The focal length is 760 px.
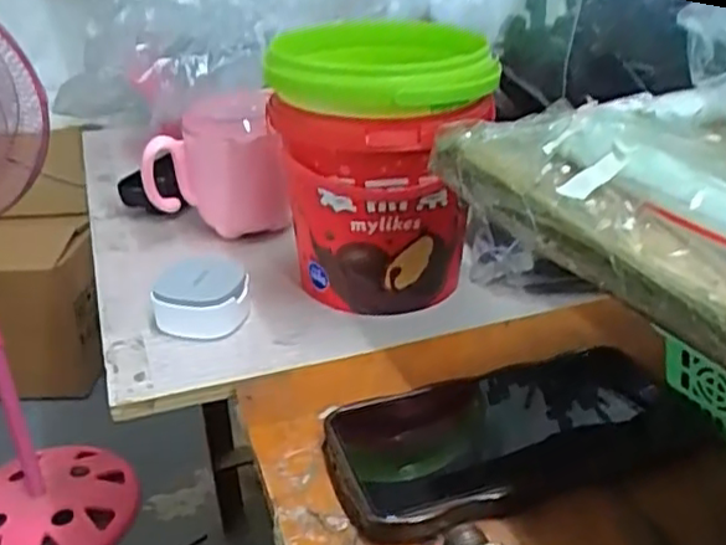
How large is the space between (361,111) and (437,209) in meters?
0.08

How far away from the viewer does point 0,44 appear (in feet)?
2.98

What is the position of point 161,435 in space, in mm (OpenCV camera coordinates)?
(-396, 320, 1495)

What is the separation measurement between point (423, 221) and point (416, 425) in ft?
0.48

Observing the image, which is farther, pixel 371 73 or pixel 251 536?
pixel 251 536

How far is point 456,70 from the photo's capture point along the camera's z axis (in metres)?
0.40

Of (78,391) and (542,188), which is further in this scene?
(78,391)

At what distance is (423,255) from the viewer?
453 millimetres

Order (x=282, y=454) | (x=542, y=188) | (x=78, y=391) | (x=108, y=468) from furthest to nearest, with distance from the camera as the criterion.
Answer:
(x=78, y=391) > (x=108, y=468) > (x=282, y=454) > (x=542, y=188)

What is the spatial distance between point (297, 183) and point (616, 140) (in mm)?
205

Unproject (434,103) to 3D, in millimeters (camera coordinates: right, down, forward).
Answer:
(38, -89, 400)

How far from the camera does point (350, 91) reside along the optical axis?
15.51 inches

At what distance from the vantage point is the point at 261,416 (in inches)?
14.98

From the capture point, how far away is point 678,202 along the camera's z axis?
24.7 centimetres

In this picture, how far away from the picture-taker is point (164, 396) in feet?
1.33

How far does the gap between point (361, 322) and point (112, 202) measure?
26.2 cm

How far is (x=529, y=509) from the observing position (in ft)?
1.04

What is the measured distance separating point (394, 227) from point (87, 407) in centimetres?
133.1

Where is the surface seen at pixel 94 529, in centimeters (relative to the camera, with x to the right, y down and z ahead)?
(-43.1, 41.3, 122.0)

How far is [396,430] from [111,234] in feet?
0.85

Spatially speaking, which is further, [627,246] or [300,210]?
[300,210]

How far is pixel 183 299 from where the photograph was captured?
0.44 meters

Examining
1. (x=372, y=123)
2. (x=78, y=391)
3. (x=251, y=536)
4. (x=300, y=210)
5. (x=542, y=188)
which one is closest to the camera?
(x=542, y=188)
